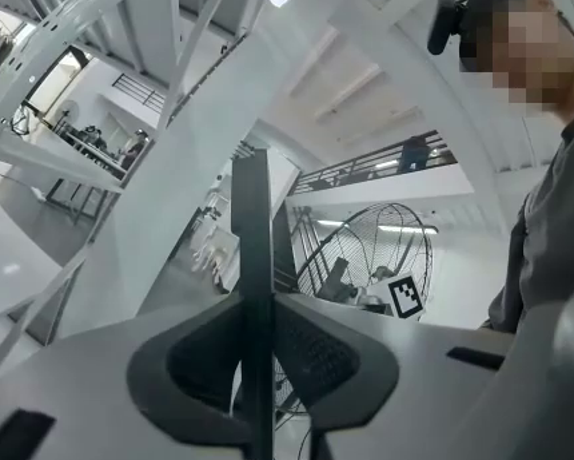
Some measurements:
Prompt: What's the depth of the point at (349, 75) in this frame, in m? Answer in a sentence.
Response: The depth of the point at (349, 75) is 4.238 m.

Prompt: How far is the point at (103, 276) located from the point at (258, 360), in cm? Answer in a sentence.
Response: The real-world distance between the point at (103, 276) and the point at (258, 360) is approximately 64.0 cm.

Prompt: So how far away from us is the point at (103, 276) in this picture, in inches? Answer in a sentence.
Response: Looking through the camera, the point at (103, 276) is about 18.3 in away.

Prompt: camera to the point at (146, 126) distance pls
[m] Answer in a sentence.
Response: In camera coordinates, the point at (146, 126) has a depth of 4.053 m.

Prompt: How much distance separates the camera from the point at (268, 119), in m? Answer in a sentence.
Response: The point at (268, 119) has a depth from the camera of 5.343 m.

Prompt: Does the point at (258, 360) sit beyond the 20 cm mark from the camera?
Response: no

